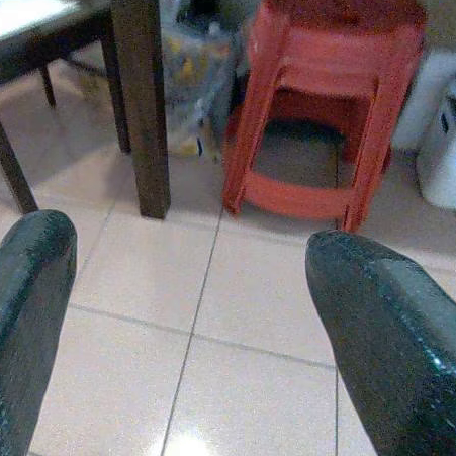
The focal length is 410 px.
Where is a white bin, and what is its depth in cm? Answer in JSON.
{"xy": [452, 160], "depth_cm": 92.2}
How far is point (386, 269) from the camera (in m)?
0.073
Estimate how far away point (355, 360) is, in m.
0.080
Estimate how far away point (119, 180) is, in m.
1.131
